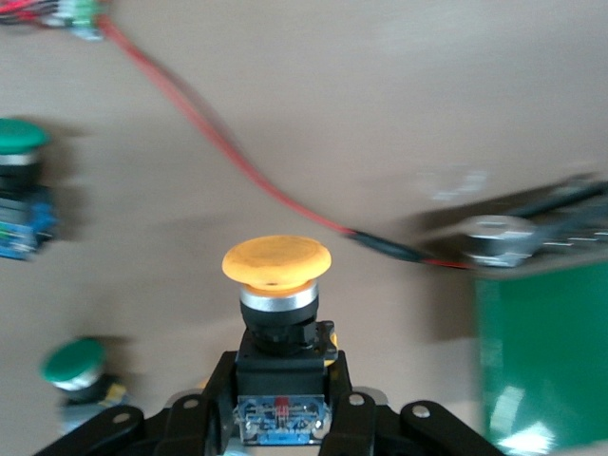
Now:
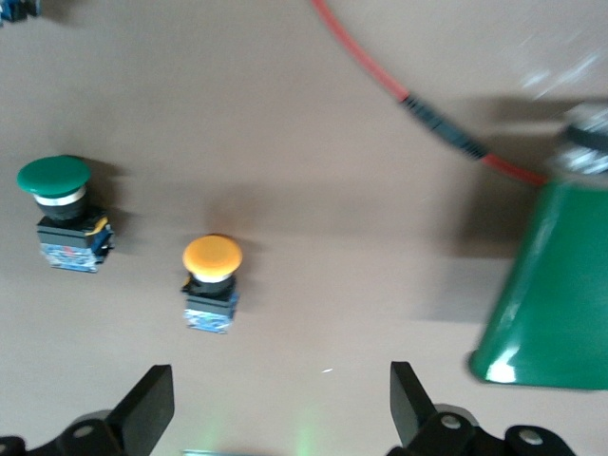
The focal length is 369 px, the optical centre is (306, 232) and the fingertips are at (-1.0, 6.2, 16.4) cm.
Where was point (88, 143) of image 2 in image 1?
[99, 324]
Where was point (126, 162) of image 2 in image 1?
[131, 332]
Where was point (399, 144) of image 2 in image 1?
[353, 265]
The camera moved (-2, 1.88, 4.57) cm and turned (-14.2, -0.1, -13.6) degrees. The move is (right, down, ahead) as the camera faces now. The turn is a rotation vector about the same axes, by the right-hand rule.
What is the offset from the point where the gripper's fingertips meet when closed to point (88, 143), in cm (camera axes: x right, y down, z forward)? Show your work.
Same point in image 1: (99, 324)
Lens distortion: small
Without the rotation = (99, 324) rotated by (14.2, 0.1, 13.6) degrees = (98, 182)
Parallax in y = 182 - 143 = 39 px
Pixels from centre = 182 - 232 = -50 px
Depth = (focal length × move down - pixels from centre × move ahead) / parallax = (369 × 1.88 - (-50) × 4.57) / 39 = (693.72 - (-228.5)) / 39 = 922.22 / 39 = 23.6 cm
Right of the camera ≈ -14.1 cm
Down from the camera ≈ -5.7 cm
Offset = (right, down, depth) - fingertips = (-14.1, -5.7, 23.6) - (-1.0, 6.2, 16.4) = (-13.1, -11.9, 7.2) cm
Between the fingers? no
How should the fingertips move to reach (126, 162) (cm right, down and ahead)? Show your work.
Same point in image 1: (131, 332)
Lens distortion: small
Without the rotation = (131, 332) rotated by (14.2, 0.1, 13.6) degrees = (128, 197)
Parallax in y = 197 - 162 = 35 px
Pixels from centre = 197 - 232 = -35 px
Depth = (focal length × move down - pixels from centre × move ahead) / parallax = (369 × 1.88 - (-35) × 4.57) / 35 = (693.72 - (-159.95)) / 35 = 853.67 / 35 = 24.4 cm
Right of the camera = (x - centre x) × depth / focal length = (126 - 306) × 24.4 / 369 = -11.9 cm
Down from the camera = (y - centre y) × depth / focal length = (162 - 232) × 24.4 / 369 = -4.6 cm
Offset = (right, down, depth) - fingertips = (-11.9, -4.6, 24.4) - (-1.0, 6.2, 16.4) = (-10.9, -10.8, 8.0) cm
Between the fingers? no
